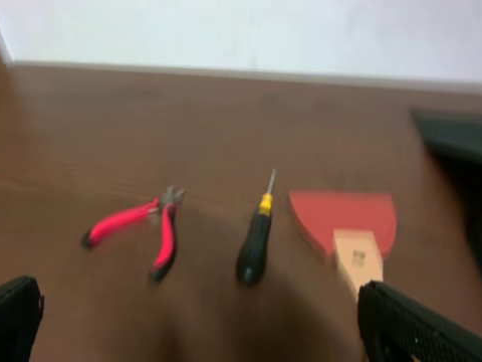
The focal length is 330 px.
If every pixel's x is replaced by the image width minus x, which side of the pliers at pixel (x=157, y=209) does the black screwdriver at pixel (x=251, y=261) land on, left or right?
Left.
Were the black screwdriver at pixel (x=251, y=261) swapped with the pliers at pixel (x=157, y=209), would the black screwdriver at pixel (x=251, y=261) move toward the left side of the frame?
Yes.
